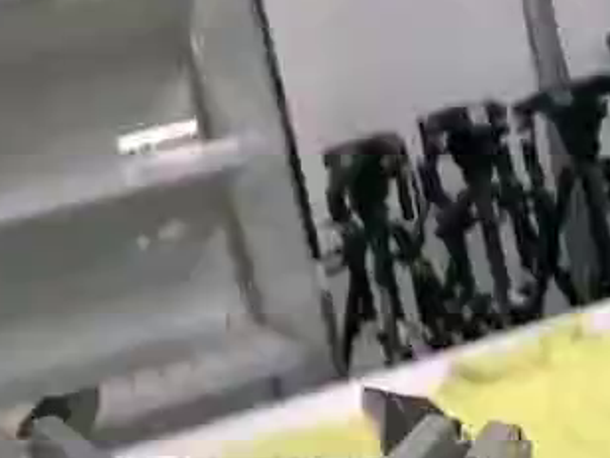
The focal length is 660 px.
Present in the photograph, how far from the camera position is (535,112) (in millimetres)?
1621

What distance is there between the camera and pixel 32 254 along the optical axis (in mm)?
1337

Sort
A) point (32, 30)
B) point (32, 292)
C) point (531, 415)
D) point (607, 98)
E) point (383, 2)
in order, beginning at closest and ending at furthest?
point (531, 415)
point (32, 30)
point (32, 292)
point (607, 98)
point (383, 2)

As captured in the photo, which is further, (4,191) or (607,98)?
(607,98)

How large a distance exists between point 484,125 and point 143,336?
85.8 centimetres

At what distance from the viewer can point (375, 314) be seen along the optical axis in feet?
4.684

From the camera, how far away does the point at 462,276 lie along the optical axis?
141.1 cm

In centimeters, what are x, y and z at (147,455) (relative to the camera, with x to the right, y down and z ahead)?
(-14.5, 20.8, 58.3)

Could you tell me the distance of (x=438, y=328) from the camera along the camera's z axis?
125.5 cm

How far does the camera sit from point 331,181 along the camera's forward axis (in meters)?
1.449

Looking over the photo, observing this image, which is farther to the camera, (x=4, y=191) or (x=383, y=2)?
(x=383, y=2)

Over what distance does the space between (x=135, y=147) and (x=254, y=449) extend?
1.041m

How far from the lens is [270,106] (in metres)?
1.050

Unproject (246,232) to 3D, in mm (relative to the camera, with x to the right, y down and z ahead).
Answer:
(-132, 9, 1428)

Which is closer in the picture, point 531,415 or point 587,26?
point 531,415

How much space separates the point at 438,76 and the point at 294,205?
1.027 metres

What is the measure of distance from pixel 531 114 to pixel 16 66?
1.189 m

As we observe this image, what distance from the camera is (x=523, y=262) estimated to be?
1622 millimetres

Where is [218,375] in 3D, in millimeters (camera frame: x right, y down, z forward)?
(-146, 245, 1080)

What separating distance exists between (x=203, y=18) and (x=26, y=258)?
2.057ft

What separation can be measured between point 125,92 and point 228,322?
1.869 feet

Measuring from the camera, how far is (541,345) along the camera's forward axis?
0.665m

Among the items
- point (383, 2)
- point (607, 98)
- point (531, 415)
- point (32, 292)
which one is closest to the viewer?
point (531, 415)
